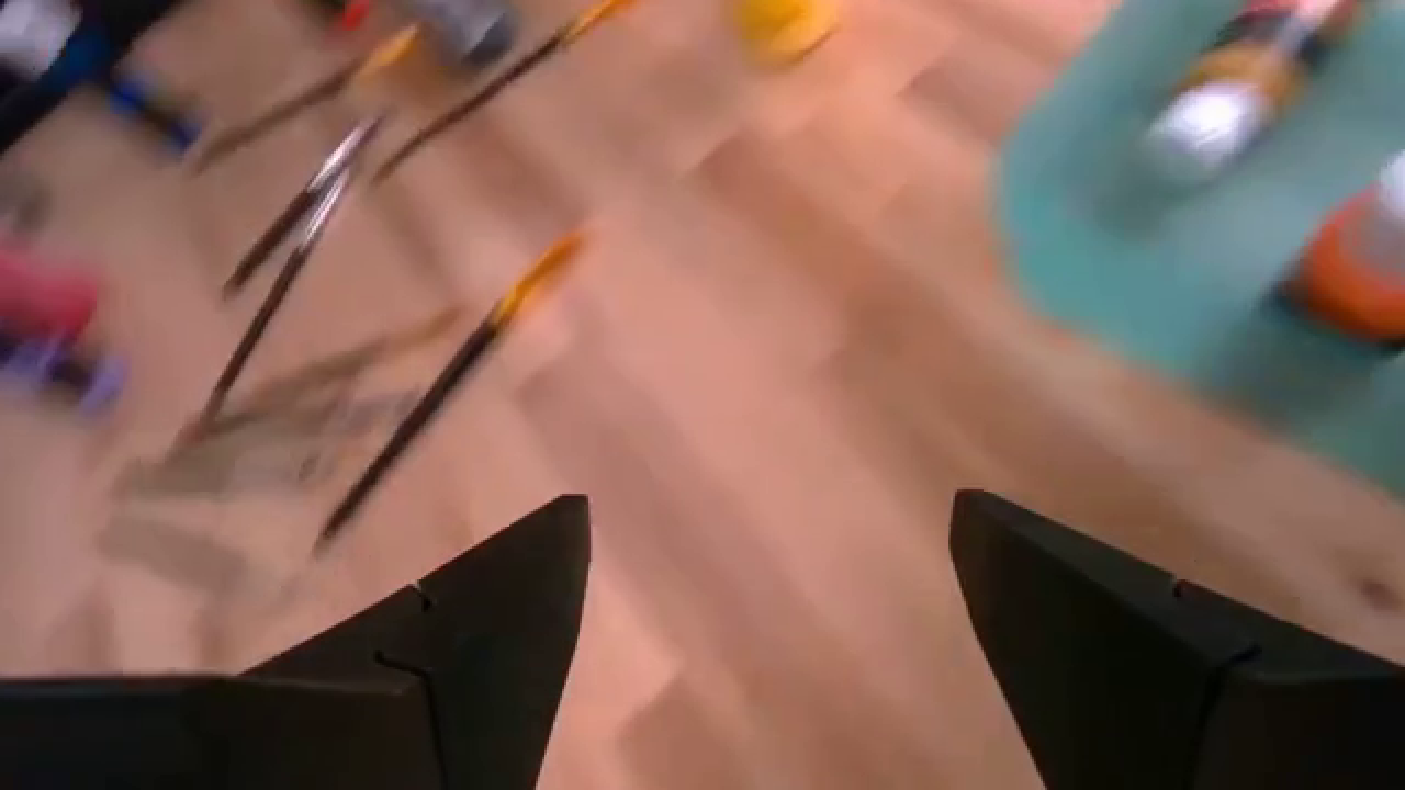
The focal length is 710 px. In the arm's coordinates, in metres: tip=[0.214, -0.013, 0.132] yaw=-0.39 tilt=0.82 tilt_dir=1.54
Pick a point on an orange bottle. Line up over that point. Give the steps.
Orange bottle: at (1344, 286)
Spot straight below the gripper: (905, 610)
Gap right in the picture ≈ 0.130 m
Gap up in the picture ≈ 0.077 m
Picture right, in the arm's axes = (cos(yaw), sin(yaw)) = (cos(-0.39), sin(-0.39)) = (0.925, -0.380)
Picture up, in the arm's axes = (-sin(yaw), cos(yaw)) = (0.380, 0.925)
Move = gap right × picture right + gap up × picture up = 0.130 × (0.925, -0.380) + 0.077 × (0.380, 0.925) = (0.150, 0.022) m
New position = tip + move = (0.214, -0.013) + (0.150, 0.022) = (0.364, 0.009) m
Length of the move = √(0.150² + 0.022²) = 0.152 m
Lined up to begin with (within 0.02 m)? 0.152 ≥ 0.02, so no
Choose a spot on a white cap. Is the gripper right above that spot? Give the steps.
White cap: at (1212, 121)
Spot straight below the gripper: (905, 610)
Gap right in the picture ≈ 0.119 m
Gap up in the picture ≈ 0.152 m
Picture right, in the arm's axes = (cos(yaw), sin(yaw)) = (cos(-0.39), sin(-0.39)) = (0.925, -0.380)
Picture up, in the arm's axes = (-sin(yaw), cos(yaw)) = (0.380, 0.925)
Move = gap right × picture right + gap up × picture up = 0.119 × (0.925, -0.380) + 0.152 × (0.380, 0.925) = (0.168, 0.095) m
New position = tip + move = (0.214, -0.013) + (0.168, 0.095) = (0.382, 0.082) m
Length of the move = √(0.168² + 0.095²) = 0.193 m
Lined up (within 0.02 m)? 0.193 ≥ 0.02, so no
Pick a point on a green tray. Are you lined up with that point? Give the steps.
Green tray: at (1153, 264)
Spot straight below the gripper: (905, 610)
Gap right in the picture ≈ 0.098 m
Gap up in the picture ≈ 0.116 m
Picture right, in the arm's axes = (cos(yaw), sin(yaw)) = (cos(-0.39), sin(-0.39)) = (0.925, -0.380)
Picture up, in the arm's axes = (-sin(yaw), cos(yaw)) = (0.380, 0.925)
Move = gap right × picture right + gap up × picture up = 0.098 × (0.925, -0.380) + 0.116 × (0.380, 0.925) = (0.135, 0.070) m
New position = tip + move = (0.214, -0.013) + (0.135, 0.070) = (0.349, 0.057) m
Length of the move = √(0.135² + 0.070²) = 0.152 m
Lined up (within 0.02 m)? 0.152 ≥ 0.02, so no
